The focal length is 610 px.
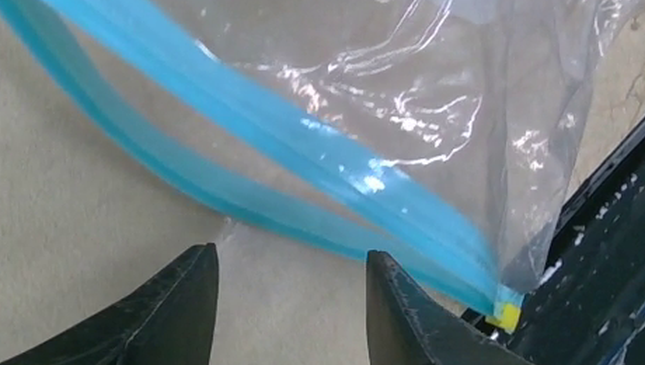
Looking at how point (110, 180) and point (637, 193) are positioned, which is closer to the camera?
point (110, 180)

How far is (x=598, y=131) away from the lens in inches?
10.99

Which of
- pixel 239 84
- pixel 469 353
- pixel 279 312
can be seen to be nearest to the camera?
pixel 469 353

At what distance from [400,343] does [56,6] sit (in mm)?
83

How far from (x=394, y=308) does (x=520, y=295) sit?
0.538 feet

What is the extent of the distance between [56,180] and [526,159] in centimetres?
18.4

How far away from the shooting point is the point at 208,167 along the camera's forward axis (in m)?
0.180

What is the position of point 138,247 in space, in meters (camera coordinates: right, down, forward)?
(-0.054, 0.019, 0.178)

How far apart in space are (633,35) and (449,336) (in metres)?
0.253

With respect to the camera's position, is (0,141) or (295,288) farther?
(295,288)

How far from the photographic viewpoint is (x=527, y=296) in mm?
259

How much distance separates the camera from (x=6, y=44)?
156mm

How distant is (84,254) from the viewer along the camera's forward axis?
0.171 meters

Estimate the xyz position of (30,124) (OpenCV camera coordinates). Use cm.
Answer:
(-7.9, -1.6, 16.1)

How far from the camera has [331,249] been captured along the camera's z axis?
0.200 meters

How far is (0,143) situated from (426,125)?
143 millimetres

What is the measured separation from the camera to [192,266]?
127 millimetres

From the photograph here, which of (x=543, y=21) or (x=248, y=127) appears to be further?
(x=543, y=21)

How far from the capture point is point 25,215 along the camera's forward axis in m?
0.163

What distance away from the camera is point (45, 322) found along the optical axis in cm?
16.8

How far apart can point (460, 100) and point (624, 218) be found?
11.5cm

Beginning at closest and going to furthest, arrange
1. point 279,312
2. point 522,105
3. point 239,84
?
1. point 239,84
2. point 279,312
3. point 522,105

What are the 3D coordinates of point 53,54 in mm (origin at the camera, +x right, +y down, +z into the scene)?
(-67, -32, 148)
